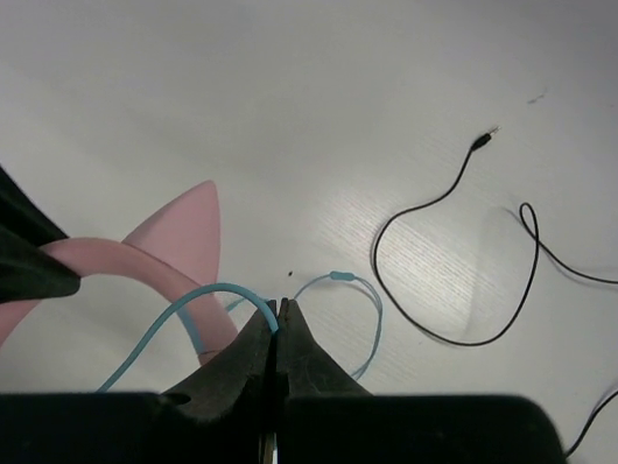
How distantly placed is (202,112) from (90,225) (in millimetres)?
144

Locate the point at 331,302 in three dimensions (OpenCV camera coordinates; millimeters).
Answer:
(20, 64, 419)

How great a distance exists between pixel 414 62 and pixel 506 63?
0.095m

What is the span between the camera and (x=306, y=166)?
0.433 metres

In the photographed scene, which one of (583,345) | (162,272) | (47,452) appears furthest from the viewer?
(583,345)

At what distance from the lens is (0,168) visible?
0.576ft

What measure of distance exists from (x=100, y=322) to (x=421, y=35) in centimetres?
40.6

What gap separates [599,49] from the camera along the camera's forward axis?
0.482m

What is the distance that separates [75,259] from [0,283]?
0.098 feet

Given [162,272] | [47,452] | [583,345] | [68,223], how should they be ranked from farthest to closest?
[583,345]
[68,223]
[162,272]
[47,452]

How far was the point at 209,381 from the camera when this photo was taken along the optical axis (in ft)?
0.265

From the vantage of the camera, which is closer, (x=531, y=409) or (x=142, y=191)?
(x=531, y=409)

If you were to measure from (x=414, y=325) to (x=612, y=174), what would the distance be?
25.4 centimetres

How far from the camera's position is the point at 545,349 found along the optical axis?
0.433 m

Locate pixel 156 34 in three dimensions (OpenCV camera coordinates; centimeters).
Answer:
(-14.3, -18.6, 43.4)

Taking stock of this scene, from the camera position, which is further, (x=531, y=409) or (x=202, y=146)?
(x=202, y=146)

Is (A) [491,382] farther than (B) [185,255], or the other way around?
(A) [491,382]

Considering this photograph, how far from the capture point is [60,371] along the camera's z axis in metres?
0.386

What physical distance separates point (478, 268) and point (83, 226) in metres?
0.365

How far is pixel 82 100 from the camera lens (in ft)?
1.373

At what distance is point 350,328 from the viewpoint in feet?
1.369

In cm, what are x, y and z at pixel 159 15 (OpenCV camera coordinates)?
(-14.2, -20.4, 43.7)

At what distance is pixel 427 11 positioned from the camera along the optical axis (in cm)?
46.7
